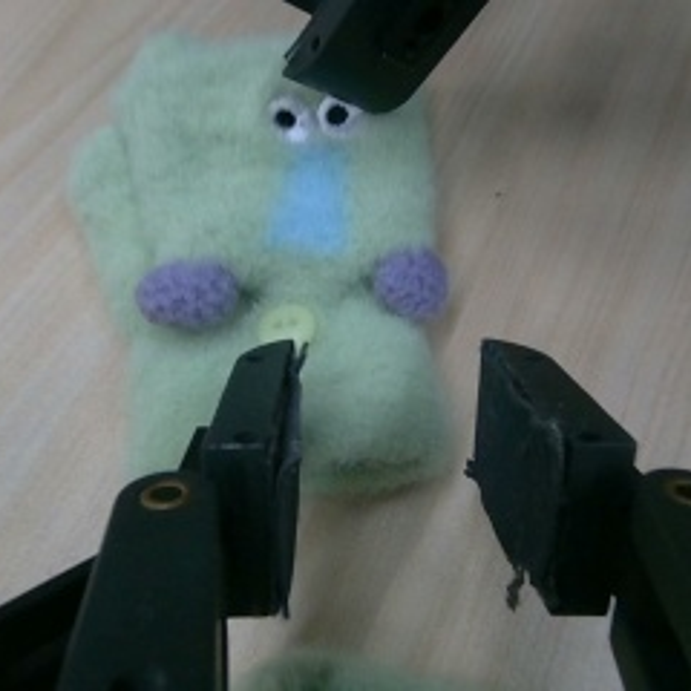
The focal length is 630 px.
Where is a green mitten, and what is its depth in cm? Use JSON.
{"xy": [286, 272], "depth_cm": 12.2}
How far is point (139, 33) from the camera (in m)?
0.174
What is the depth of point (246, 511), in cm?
6.8
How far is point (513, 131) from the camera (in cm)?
15.9
